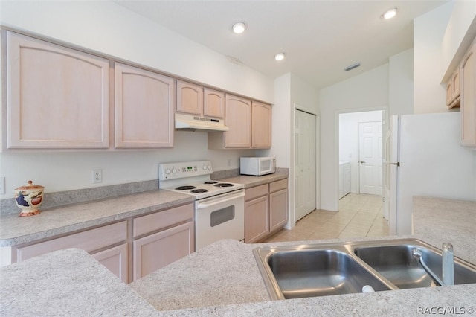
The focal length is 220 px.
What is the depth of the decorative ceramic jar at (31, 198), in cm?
142.8
